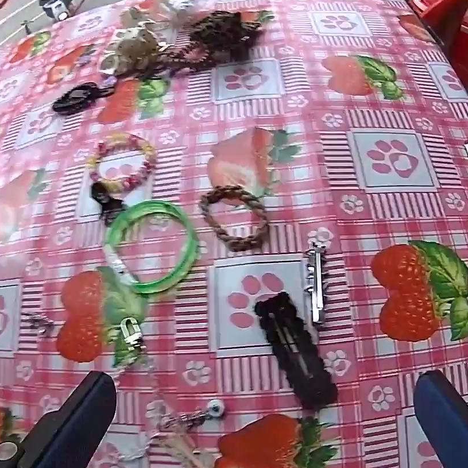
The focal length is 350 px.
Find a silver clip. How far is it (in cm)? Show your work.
Location: (316, 254)
Edges: (314, 325), (315, 242)
Size in the image = sqrt((315 - 314)^2 + (325 - 242)^2) = 83 px
Physical size ≈ 6.2 cm
Distance from the camera = focal length * physical size / size in the image = 350 * 6.2 / 83 = 26.1 cm
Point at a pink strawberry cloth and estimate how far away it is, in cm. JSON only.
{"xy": [347, 119], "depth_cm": 30.7}
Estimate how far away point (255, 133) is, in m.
0.308
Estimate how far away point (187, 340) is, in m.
0.248
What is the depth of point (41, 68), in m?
0.399
